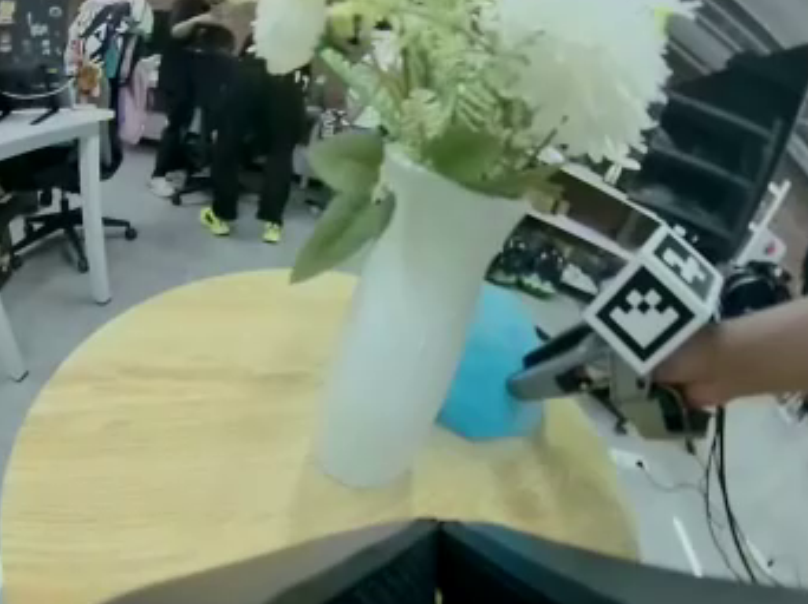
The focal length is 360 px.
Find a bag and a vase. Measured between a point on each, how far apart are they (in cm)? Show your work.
Bag: pixel (487, 397), depth ≈ 34.1 cm
Vase: pixel (393, 326), depth ≈ 19.4 cm
Difference across the image ≈ 9.8 cm
Depth difference = 34.1 - 19.4 = 14.7 cm
Total distance = √(difference across the image² + depth difference²) = √(9.8² + 14.7²) = 17.7 cm
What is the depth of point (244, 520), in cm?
22.2
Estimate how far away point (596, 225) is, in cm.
303.7
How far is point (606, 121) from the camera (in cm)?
9.6
